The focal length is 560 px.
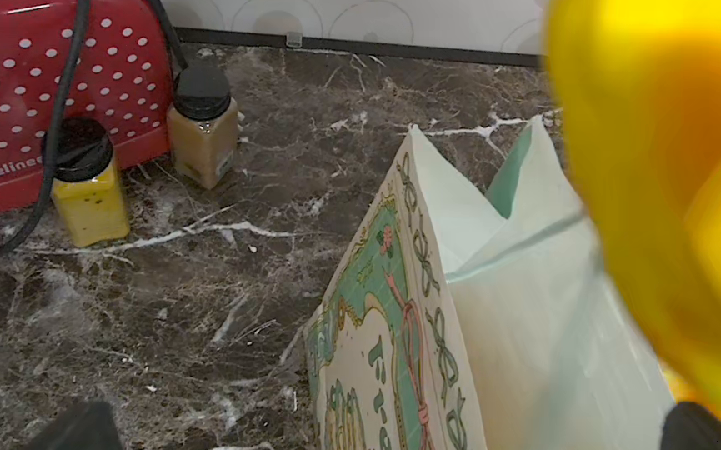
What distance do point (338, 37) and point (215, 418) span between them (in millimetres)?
404

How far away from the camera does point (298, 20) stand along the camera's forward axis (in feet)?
2.035

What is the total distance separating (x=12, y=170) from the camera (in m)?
0.427

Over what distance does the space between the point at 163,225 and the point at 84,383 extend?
12.1cm

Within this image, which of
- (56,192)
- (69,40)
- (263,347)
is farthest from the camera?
(263,347)

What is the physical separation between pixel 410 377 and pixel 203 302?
0.253 m

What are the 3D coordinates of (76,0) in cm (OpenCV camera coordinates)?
(-17.7, -13.2, 33.8)

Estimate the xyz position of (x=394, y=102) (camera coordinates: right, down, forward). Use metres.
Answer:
(0.038, -0.127, 0.591)

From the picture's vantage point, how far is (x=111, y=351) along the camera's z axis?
43.9 centimetres

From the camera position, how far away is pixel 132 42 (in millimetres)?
384

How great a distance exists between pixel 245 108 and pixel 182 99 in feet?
0.432

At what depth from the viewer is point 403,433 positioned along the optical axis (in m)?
0.270

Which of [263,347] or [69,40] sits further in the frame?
[263,347]

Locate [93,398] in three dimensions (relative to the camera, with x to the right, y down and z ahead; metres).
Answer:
(-0.184, 0.108, 0.425)

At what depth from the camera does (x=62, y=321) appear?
17.34 inches

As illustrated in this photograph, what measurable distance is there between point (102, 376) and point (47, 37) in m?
0.225

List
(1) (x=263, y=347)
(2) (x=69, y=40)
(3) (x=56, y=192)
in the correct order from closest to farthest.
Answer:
1. (2) (x=69, y=40)
2. (3) (x=56, y=192)
3. (1) (x=263, y=347)

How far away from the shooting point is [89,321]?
444 millimetres

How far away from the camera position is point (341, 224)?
0.517m

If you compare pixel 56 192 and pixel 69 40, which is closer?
pixel 69 40

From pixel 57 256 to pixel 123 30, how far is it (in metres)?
0.184

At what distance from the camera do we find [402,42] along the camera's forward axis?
2.179 feet
